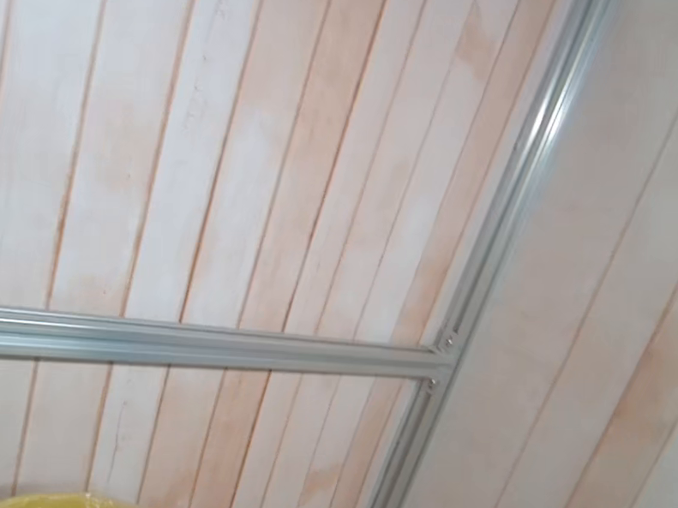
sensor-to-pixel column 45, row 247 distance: 46 cm
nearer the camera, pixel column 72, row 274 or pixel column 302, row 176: Pixel column 72, row 274
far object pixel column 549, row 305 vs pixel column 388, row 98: Pixel column 549, row 305
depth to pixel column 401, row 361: 79 cm
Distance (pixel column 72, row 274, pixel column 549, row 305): 59 cm
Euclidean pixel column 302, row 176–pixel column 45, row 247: 28 cm
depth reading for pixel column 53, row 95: 44 cm
